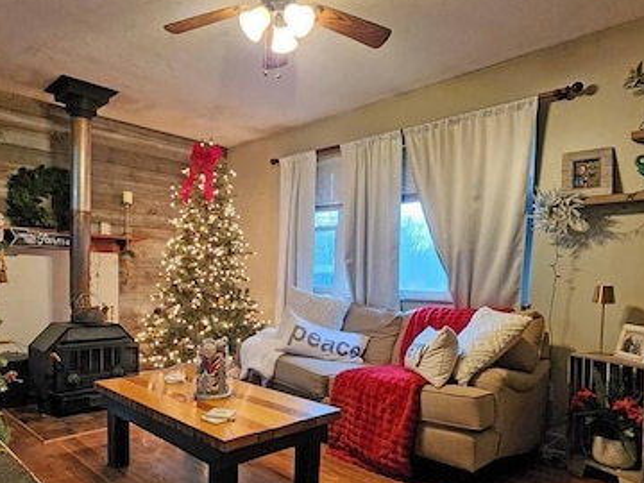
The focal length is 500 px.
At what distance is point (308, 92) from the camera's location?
4.09m

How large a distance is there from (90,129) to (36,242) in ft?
3.45

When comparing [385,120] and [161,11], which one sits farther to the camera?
[385,120]

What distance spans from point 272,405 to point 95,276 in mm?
2852

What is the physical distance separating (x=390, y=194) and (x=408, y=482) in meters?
2.22

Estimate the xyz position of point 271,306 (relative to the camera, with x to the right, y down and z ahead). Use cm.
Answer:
(-55, 70, 510)

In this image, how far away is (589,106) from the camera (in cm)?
326

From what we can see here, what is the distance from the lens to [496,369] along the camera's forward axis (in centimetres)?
280

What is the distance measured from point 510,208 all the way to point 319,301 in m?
1.57

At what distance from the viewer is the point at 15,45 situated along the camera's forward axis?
326cm

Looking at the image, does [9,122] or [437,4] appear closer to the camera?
[437,4]

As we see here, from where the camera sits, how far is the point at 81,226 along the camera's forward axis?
4.08m

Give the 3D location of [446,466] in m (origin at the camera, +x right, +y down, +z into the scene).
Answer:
(0.66, 1.22, 2.62)

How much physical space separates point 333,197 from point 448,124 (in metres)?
1.25

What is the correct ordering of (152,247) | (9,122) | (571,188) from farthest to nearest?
(152,247)
(9,122)
(571,188)

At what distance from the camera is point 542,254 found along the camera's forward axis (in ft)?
11.0

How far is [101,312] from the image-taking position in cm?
399

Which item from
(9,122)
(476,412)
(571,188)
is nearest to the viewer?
(476,412)

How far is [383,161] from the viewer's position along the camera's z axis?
4.15 m

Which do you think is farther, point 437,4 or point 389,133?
point 389,133

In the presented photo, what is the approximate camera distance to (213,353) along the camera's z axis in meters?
2.50

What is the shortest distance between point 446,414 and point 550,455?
955mm

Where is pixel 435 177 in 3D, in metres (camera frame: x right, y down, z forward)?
(0.80, -0.43, 3.82)
